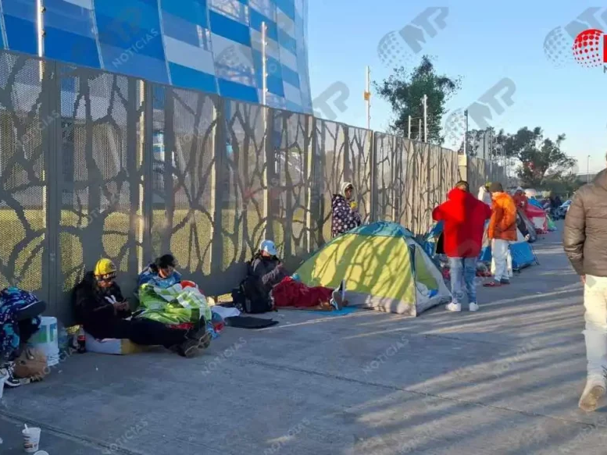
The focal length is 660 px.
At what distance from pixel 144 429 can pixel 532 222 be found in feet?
65.2

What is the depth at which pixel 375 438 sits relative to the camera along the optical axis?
4161mm

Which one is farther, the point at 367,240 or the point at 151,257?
the point at 367,240

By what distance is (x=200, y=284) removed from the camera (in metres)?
8.72

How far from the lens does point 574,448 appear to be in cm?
402

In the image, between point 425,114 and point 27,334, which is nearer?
point 27,334

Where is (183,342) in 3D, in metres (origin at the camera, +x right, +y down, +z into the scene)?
(-1.12, 1.08, 6.15)

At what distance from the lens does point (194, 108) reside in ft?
27.8

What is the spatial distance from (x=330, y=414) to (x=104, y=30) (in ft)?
75.6

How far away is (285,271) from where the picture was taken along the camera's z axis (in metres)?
9.22

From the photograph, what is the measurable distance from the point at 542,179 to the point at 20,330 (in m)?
60.7

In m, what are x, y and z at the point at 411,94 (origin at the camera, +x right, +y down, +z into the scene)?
(6.10, -7.51, 37.05)

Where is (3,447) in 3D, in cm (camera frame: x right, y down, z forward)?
(-181, 133, 396)

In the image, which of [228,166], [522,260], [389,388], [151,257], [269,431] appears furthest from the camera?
[522,260]

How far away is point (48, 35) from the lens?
852 inches

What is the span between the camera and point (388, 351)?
640 centimetres

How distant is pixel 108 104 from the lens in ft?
23.6

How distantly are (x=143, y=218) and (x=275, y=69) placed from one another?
3037 cm

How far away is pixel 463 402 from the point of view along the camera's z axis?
193 inches

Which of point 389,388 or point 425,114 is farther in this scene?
point 425,114

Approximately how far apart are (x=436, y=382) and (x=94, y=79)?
466 cm

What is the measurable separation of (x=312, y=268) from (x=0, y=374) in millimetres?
5151

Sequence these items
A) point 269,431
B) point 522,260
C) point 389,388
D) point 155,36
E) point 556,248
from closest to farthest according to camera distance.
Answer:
point 269,431, point 389,388, point 522,260, point 556,248, point 155,36
